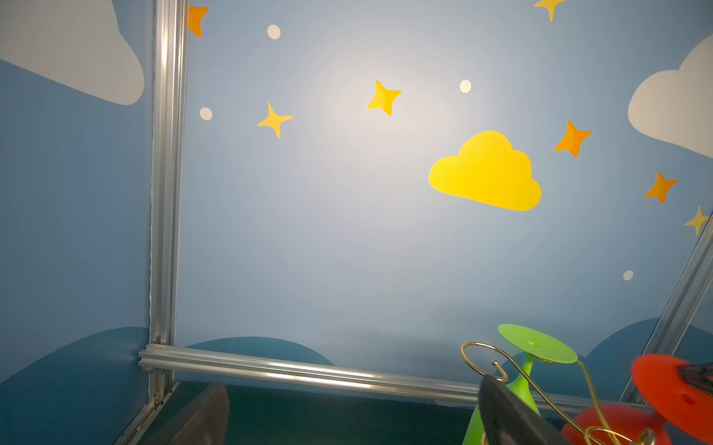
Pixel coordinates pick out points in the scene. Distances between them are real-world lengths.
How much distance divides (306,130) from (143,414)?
584 millimetres

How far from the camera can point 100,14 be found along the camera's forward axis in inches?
12.24

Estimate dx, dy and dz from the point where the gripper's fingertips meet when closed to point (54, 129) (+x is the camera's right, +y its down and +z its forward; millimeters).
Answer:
(-330, -176, 187)

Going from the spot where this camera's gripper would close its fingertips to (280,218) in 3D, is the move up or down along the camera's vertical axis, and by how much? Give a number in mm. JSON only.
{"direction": "up", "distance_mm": 103}

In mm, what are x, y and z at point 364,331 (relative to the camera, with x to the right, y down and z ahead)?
(31, 178, 565)

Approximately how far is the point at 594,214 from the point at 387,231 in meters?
0.462

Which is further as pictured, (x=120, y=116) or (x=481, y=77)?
(x=481, y=77)

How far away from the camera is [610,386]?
68.4 centimetres

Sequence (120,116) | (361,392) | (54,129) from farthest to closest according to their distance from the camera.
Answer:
(361,392) → (120,116) → (54,129)

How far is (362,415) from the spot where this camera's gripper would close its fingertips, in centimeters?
54.3

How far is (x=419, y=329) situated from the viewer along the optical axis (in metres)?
0.579

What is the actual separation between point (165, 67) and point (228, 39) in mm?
107

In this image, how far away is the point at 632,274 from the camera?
1.962 feet

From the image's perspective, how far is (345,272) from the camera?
20.73 inches

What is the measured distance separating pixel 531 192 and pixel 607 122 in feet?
0.609

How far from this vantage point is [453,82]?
0.455 meters

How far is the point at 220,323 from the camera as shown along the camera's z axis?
529mm

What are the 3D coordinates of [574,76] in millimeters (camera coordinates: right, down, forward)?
(420, -302, 473)

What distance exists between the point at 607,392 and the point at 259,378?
3.018 ft

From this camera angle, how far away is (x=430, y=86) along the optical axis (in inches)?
17.84

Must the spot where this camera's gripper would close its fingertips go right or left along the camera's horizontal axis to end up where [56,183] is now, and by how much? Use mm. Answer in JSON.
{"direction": "left", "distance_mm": 341}

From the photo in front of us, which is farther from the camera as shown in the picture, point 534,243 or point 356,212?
point 534,243

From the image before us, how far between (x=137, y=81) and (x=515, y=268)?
769mm

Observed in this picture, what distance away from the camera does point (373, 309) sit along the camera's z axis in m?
0.554

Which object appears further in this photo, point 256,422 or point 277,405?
point 277,405

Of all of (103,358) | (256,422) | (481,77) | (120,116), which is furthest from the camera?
(256,422)

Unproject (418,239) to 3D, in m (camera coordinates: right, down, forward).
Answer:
(0.142, -0.015, 0.524)
